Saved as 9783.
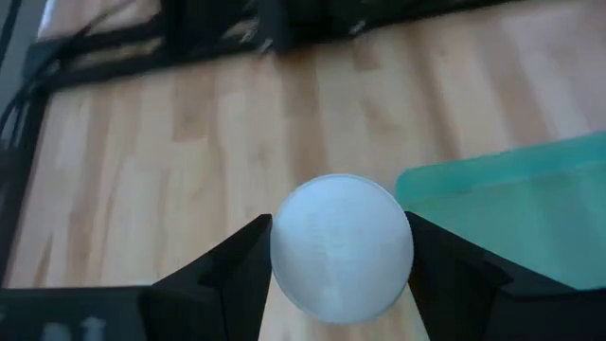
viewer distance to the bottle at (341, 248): 8.7cm.
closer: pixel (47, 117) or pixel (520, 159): Pixel (520, 159).
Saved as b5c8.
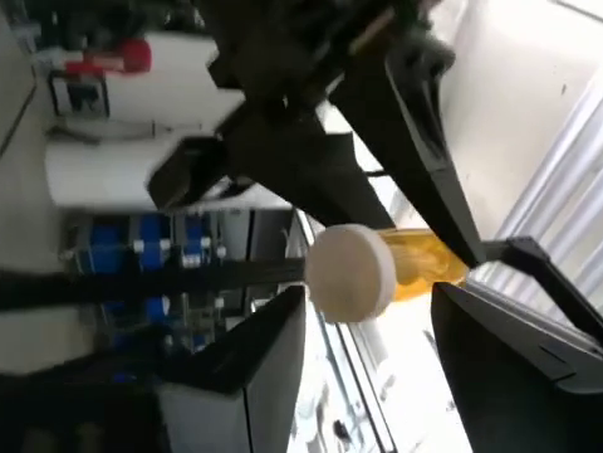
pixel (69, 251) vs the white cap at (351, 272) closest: The white cap at (351, 272).
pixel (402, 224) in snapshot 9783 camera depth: 9.4cm.
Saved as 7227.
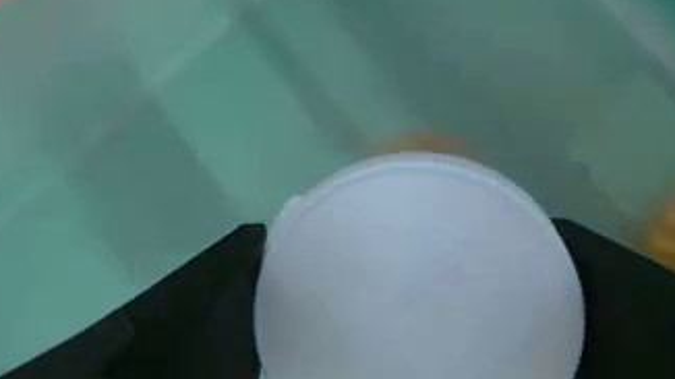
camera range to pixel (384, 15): 20.3cm.
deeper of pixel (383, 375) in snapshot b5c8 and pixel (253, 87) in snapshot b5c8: Pixel (383, 375) in snapshot b5c8.
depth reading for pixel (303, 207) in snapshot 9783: 9.3cm.
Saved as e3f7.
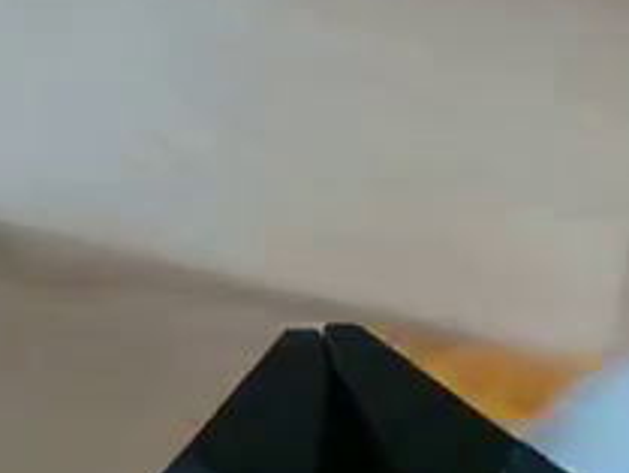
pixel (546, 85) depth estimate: 17.4cm.
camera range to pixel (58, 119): 14.7cm.
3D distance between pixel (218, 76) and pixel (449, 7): 4.3cm.
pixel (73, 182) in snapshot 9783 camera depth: 35.4cm.
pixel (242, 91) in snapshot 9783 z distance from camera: 36.5cm.
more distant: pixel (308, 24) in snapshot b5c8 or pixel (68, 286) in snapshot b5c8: Pixel (68, 286) in snapshot b5c8.
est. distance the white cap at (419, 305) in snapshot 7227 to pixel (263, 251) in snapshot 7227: 2.3cm.
